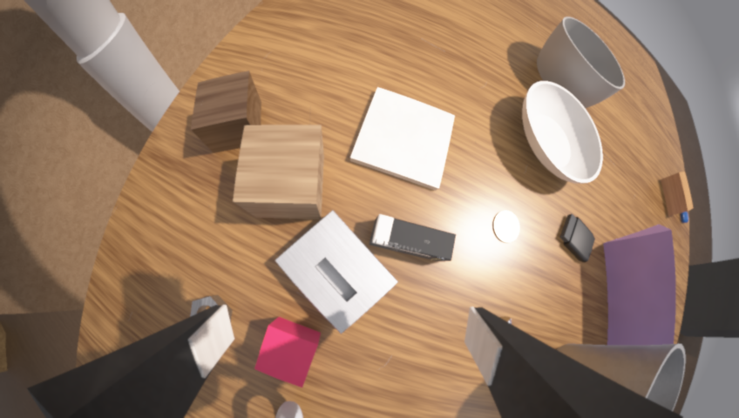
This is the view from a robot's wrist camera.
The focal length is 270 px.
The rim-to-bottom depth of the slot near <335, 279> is 1.3cm.
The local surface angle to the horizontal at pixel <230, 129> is 90 deg.
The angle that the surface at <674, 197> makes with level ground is 90 deg.
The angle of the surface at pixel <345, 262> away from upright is 90 deg.
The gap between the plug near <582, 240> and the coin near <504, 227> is 4.9cm.
